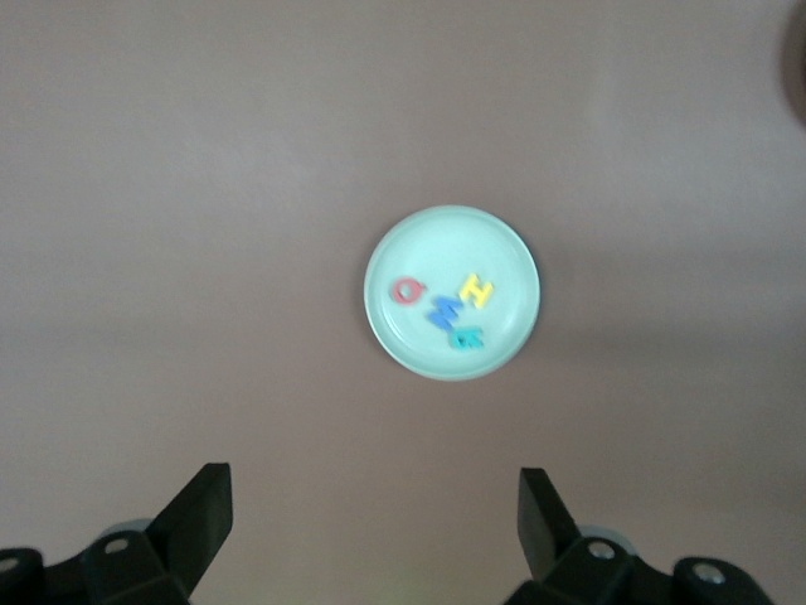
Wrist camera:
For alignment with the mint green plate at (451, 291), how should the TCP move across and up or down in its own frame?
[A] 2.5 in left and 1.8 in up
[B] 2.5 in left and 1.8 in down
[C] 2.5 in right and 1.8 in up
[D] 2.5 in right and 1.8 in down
C
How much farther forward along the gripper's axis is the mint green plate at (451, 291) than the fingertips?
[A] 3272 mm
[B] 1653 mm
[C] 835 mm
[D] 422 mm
D
